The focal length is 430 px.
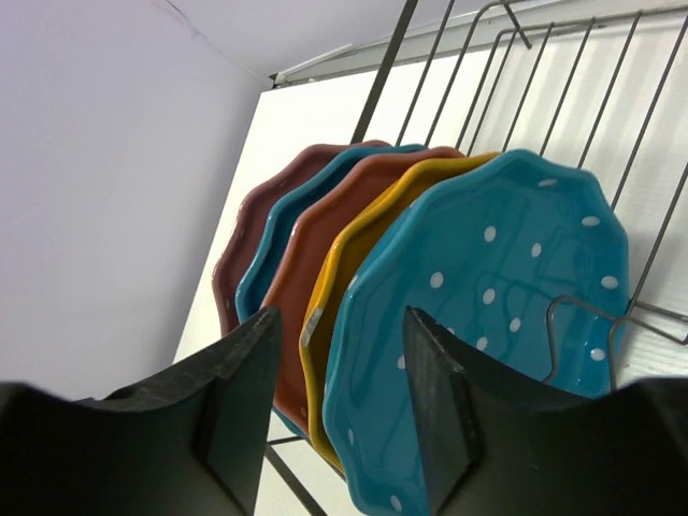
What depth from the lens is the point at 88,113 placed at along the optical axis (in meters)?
0.58

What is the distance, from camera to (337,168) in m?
0.24

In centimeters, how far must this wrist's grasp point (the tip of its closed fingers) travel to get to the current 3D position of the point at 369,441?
6.7

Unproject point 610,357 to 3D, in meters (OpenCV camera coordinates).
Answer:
(0.160, 0.060, 0.249)

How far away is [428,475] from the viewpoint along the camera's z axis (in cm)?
10.3

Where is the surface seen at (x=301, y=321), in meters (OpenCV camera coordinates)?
(-0.019, 0.032, 0.207)

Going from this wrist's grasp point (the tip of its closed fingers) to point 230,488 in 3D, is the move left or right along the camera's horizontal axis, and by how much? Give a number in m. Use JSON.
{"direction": "left", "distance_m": 0.022}

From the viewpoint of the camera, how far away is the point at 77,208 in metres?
0.59

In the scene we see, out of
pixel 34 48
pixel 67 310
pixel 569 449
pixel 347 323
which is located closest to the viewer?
pixel 569 449

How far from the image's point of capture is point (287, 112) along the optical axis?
63.2 centimetres

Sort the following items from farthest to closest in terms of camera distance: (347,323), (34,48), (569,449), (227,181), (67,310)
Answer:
(227,181)
(67,310)
(34,48)
(347,323)
(569,449)

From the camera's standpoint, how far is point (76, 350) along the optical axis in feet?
2.06

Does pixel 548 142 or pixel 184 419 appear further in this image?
pixel 548 142

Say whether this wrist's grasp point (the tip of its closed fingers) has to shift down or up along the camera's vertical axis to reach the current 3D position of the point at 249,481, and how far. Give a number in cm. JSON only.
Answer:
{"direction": "down", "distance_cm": 3.3}

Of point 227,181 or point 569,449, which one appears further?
point 227,181

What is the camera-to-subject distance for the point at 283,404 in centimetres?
21.3

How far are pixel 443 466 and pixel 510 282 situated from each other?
0.14 metres

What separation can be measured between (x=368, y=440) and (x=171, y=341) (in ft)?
2.03

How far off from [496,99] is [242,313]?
297mm

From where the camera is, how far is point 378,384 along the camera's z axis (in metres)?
0.18

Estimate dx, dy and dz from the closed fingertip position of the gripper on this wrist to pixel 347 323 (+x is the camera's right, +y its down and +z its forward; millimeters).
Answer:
(3, 5, 17)

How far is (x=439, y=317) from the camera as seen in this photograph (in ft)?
0.62

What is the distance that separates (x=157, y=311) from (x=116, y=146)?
0.867 ft

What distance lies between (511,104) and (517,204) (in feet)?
0.66

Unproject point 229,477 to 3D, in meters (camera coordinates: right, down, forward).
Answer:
(-0.022, 0.044, 0.083)

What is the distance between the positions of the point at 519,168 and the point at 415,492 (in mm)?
156

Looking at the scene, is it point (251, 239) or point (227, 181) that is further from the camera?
point (227, 181)
